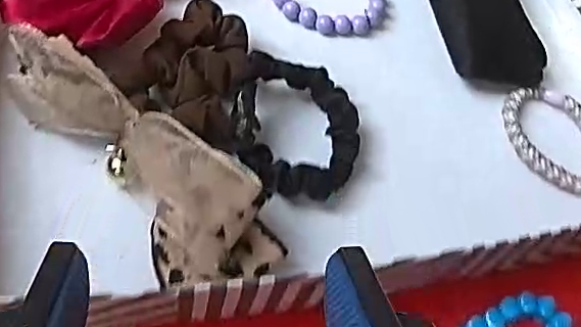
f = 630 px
1. Relative to the black pouch, is the camera's pointing error a leftward one?
A: no B: yes
B
2. Working left-to-right across the frame, which of the red bow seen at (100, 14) and the black scrunchie seen at (293, 180) gets handled last, the red bow or the black scrunchie seen at (293, 180)?
A: the black scrunchie B: the red bow
A
3. If the black pouch were mistakenly moved to exactly where the brown scrunchie seen at (197, 60) is, would it shift to the left or right?
A: right B: left
B
4. From the camera's view, to catch the black scrunchie seen at (293, 180) before it topples sideways into the red bow, put the support on its right or left side?
A: left B: right
A
